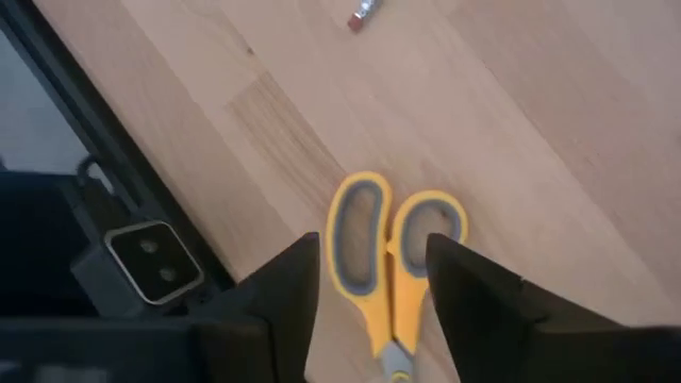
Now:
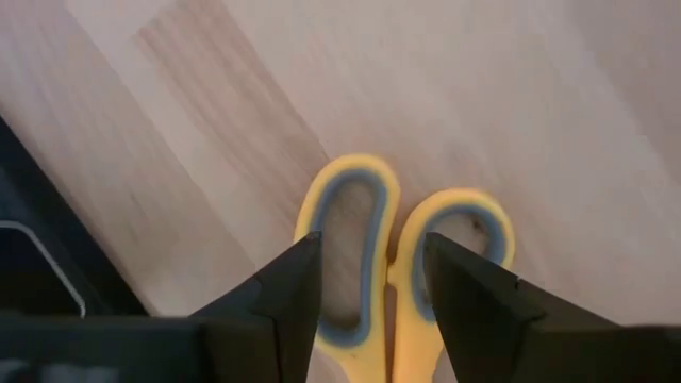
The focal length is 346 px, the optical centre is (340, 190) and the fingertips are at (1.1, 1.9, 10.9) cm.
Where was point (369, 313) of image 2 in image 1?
[375, 273]
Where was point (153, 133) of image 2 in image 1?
[238, 164]
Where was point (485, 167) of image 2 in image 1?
[447, 175]
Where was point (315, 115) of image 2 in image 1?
[337, 149]
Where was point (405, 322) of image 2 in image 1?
[400, 278]
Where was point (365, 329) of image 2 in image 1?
[373, 283]
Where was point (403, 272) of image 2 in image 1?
[397, 245]
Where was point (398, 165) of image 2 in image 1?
[391, 177]
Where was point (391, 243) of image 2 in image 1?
[388, 228]
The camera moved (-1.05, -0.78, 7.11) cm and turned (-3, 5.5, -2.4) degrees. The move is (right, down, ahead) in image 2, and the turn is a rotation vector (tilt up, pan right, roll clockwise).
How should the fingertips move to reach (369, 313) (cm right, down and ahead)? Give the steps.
Match in image 1: (375, 273)
Lens distortion: small
Corrected for the turn = (375, 273) rotated by (3, -5.5, 2.4) degrees = (338, 254)
Shift in y = 254 - 313 = -59 px
Pixels from centre = 254 - 190 = 64 px
Depth = (focal length * move down - pixels from centre * move ahead) / shift = (346 * (-0.78) - 64 * 7.11) / (-59) = (-269.88 - 455.04) / (-59) = -724.92 / (-59) = 12.3 cm
Right of the camera = (x - centre x) * depth / focal length = (369 - 340) * 12.3 / 346 = 1.0 cm
Down from the camera = (y - centre y) * depth / focal length = (313 - 190) * 12.3 / 346 = 4.4 cm
Offset = (right, down, depth) - fingertips = (1.0, 4.4, 12.3) - (1.1, 1.9, 10.9) = (-0.1, 2.5, 1.4) cm
Is that point where the fingertips would close? no
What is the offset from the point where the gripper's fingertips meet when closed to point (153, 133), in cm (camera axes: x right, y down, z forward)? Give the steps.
Match in image 1: (238, 164)
Lens distortion: small
Corrected for the turn = (238, 164) rotated by (3, -5.5, 2.4) degrees = (202, 139)
Shift in x = 202 - 153 = 49 px
Pixels from centre = 202 - 340 = -138 px
Depth = (focal length * move right - pixels from centre * move ahead) / shift = (346 * (-1.05) - (-138) * 7.11) / 49 = (-363.3 - (-981.18)) / 49 = 617.88 / 49 = 12.6 cm
Right of the camera = (x - centre x) * depth / focal length = (153 - 340) * 12.6 / 346 = -6.8 cm
Down from the camera = (y - centre y) * depth / focal length = (133 - 190) * 12.6 / 346 = -2.1 cm
Offset = (right, down, depth) - fingertips = (-6.8, -2.1, 12.6) - (1.1, 1.9, 10.9) = (-7.9, -4.0, 1.7) cm
Is that point where the fingertips would close? no
